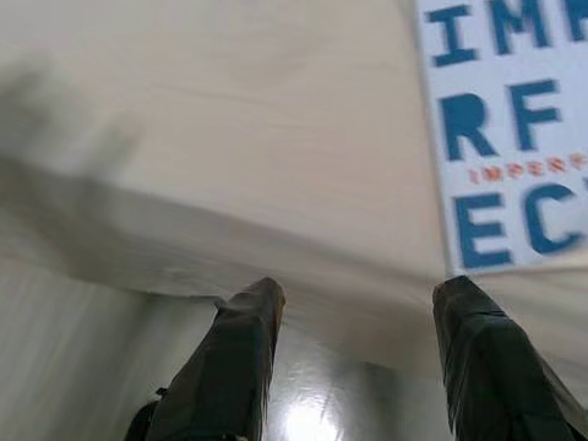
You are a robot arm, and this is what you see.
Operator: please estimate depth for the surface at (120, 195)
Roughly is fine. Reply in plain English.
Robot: Roughly 307 mm from the viewpoint.
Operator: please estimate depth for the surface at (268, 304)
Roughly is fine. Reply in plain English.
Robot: Roughly 95 mm from the viewpoint.
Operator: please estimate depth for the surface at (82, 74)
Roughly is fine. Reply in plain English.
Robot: Roughly 326 mm from the viewpoint.
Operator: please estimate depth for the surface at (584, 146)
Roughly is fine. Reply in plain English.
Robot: Roughly 235 mm from the viewpoint.
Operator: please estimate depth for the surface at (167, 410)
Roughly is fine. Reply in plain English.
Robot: Roughly 69 mm from the viewpoint.
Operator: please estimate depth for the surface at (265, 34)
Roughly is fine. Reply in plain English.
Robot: Roughly 318 mm from the viewpoint.
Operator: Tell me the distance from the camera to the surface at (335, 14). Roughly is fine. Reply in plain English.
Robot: Around 314 mm.
